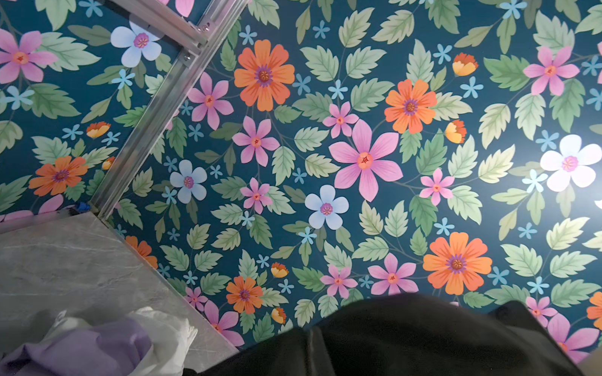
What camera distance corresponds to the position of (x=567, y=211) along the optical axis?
0.428 metres

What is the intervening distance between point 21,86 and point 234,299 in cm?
47.9

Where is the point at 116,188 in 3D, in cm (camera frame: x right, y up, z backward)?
(-40.5, -0.3, -57.0)

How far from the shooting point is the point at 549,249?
1.448ft

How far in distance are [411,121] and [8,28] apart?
54.4cm

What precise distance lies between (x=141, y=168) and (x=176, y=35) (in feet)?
0.951

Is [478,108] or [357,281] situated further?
[357,281]

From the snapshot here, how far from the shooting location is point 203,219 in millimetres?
566

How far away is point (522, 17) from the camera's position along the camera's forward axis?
1.335 feet

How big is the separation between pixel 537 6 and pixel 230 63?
0.527 m

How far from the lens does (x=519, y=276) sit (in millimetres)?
458

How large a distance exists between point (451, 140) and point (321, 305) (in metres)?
0.407

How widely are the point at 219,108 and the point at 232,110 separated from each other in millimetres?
29

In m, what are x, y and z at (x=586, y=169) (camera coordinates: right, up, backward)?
(0.482, 0.029, -0.414)

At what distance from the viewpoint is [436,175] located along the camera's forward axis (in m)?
0.464

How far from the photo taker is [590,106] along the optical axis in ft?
1.320

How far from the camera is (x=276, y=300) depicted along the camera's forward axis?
1.851 ft

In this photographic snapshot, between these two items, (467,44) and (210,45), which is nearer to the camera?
(467,44)

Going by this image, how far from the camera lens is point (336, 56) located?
1.544 feet

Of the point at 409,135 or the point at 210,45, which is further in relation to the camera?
the point at 210,45

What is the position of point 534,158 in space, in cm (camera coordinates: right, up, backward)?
(40.5, 4.8, -42.7)
